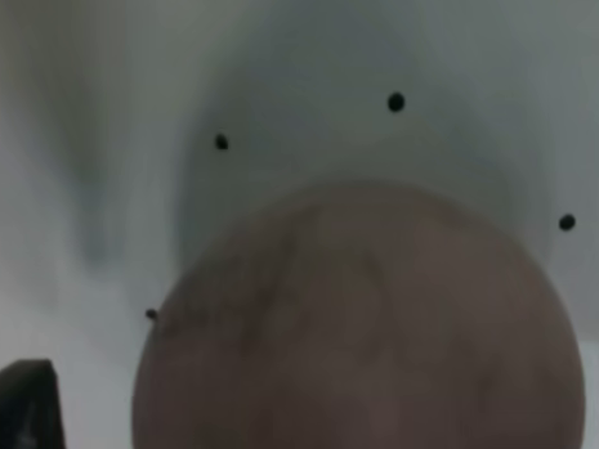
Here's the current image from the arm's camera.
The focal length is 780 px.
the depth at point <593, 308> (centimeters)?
13.4 cm
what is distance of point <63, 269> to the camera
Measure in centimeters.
14.0 cm
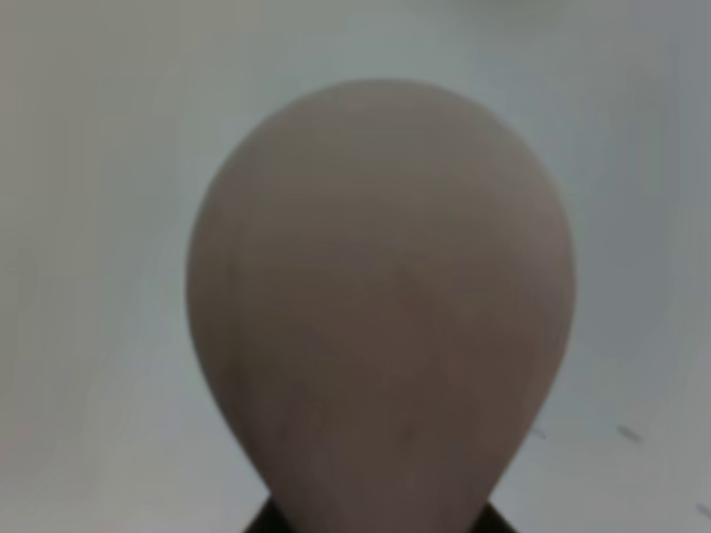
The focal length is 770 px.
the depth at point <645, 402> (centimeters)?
27.9 cm
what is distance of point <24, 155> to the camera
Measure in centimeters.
30.0 cm
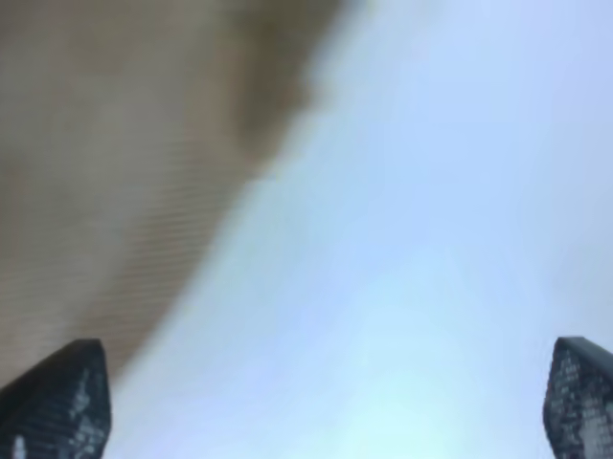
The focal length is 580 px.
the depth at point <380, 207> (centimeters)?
26.0 cm
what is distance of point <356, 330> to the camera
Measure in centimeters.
26.6 cm
